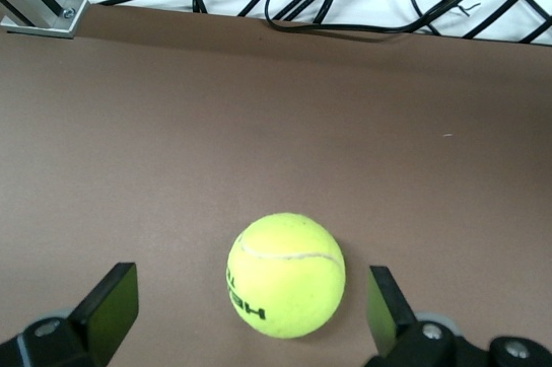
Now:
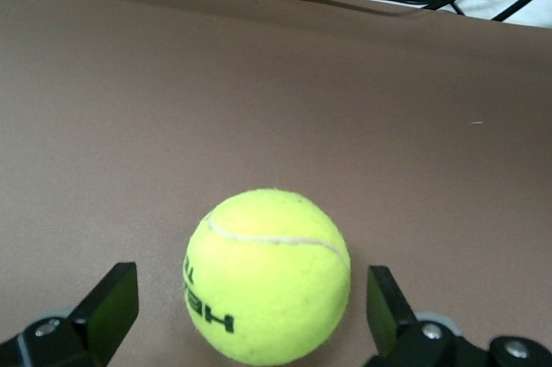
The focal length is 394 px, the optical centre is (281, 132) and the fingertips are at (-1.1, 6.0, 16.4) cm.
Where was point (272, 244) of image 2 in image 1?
[286, 260]
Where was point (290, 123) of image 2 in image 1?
[295, 145]
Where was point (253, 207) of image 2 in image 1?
[271, 232]
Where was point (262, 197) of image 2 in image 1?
[277, 222]
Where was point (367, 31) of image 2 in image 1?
[356, 59]
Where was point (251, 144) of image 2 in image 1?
[264, 166]
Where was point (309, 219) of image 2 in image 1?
[311, 238]
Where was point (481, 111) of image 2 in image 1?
[451, 124]
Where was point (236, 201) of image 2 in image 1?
[258, 226]
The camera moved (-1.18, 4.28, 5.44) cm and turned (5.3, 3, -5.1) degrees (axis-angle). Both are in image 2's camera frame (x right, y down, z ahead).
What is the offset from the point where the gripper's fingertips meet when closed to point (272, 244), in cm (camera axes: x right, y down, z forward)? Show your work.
Same point in image 1: (286, 260)
Lens distortion: small
Corrected for the turn = (286, 260) rotated by (-5.3, -3, 5.1) degrees = (252, 301)
Shift in y = 301 − 244 = 57 px
Pixels from centre = 301 − 132 = 169 px
Depth = (focal length × move down − pixels from centre × move ahead) / shift = (394 × 4.28 − 169 × 5.44) / 57 = (1686.32 − 919.36) / 57 = 766.96 / 57 = 13.5 cm
Right of the camera = (x − centre x) × depth / focal length = (272 − 281) × 13.5 / 394 = -0.3 cm
Down from the camera = (y − centre y) × depth / focal length = (244 − 132) × 13.5 / 394 = 3.8 cm
Offset = (right, down, depth) − fingertips = (-0.3, 3.8, 13.5) − (-1.1, 6.0, 16.4) = (0.8, -2.2, -2.9) cm
Between the fingers? no
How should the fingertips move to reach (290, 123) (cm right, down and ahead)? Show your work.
Same point in image 1: (295, 145)
Lens distortion: small
Corrected for the turn = (295, 145) rotated by (-5.3, -3, 5.1) degrees = (272, 182)
Shift in y = 182 − 123 = 59 px
Pixels from centre = 182 − 132 = 50 px
Depth = (focal length × move down − pixels from centre × move ahead) / shift = (394 × 4.28 − 50 × 5.44) / 59 = (1686.32 − 272) / 59 = 1414.32 / 59 = 24.0 cm
Right of the camera = (x − centre x) × depth / focal length = (290 − 281) × 24.0 / 394 = 0.5 cm
Down from the camera = (y − centre y) × depth / focal length = (123 − 132) × 24.0 / 394 = -0.5 cm
Offset = (right, down, depth) − fingertips = (0.5, -0.5, 24.0) − (-1.1, 6.0, 16.4) = (1.6, -6.5, 7.6) cm
Between the fingers? no
